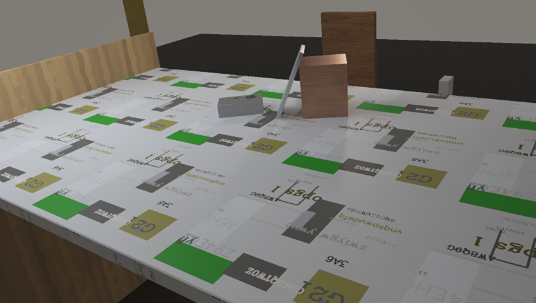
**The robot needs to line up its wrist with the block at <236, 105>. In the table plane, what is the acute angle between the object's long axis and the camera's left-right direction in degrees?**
1

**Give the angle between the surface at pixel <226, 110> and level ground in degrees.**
90

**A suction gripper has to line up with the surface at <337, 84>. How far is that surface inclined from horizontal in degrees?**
90

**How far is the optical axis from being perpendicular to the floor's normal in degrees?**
24

